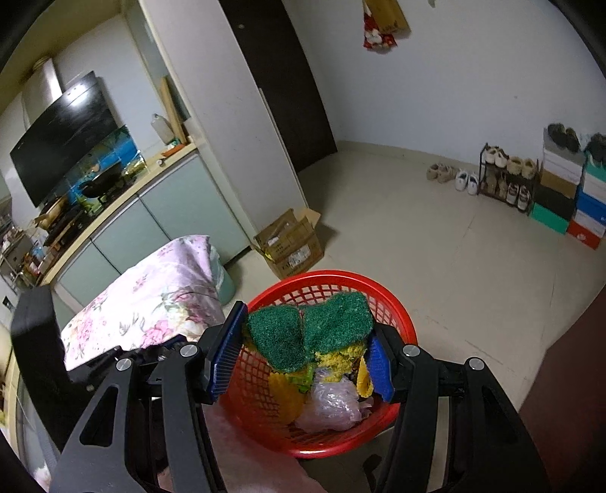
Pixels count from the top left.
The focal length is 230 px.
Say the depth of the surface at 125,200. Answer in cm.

approx. 91.0 centimeters

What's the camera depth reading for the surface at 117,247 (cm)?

approx. 95.5 centimeters

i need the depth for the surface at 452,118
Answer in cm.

approx. 117.6 centimeters

